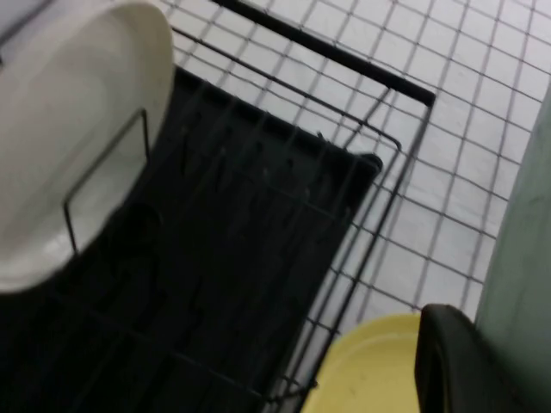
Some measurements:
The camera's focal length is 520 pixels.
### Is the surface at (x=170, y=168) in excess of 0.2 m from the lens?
yes

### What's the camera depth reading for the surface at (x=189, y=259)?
0.41 m

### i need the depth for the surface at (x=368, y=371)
0.39 m

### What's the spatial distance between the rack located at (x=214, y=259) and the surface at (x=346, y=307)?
0.11 m

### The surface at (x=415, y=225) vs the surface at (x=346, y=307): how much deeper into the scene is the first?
0.06 m

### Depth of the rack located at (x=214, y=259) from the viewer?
0.42 m

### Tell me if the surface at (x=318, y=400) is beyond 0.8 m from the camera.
no

